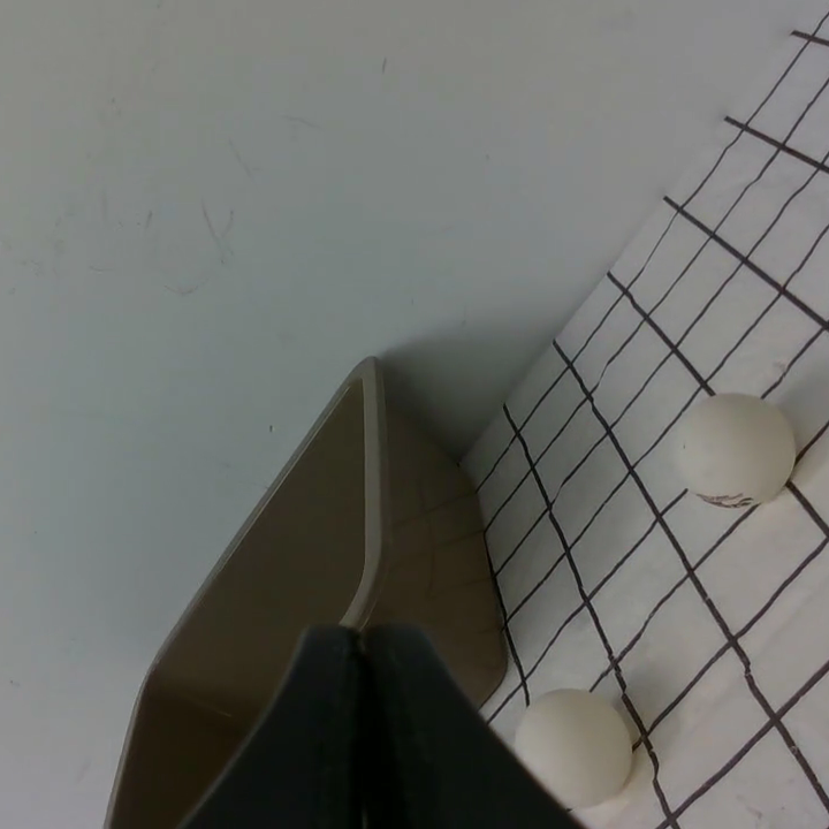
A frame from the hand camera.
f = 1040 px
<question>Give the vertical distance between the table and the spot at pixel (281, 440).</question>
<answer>roughly 10.0 centimeters</answer>
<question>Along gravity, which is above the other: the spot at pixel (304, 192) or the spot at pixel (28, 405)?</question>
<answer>the spot at pixel (28, 405)</answer>
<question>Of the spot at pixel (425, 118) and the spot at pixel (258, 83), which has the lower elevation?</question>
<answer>the spot at pixel (425, 118)</answer>
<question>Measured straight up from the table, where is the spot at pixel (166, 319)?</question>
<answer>roughly 19.6 centimeters</answer>
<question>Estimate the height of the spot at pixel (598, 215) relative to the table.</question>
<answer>roughly 2.3 centimeters</answer>
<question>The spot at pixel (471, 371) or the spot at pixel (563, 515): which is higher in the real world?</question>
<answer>the spot at pixel (471, 371)</answer>
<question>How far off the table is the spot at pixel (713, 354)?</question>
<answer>roughly 0.0 centimeters</answer>
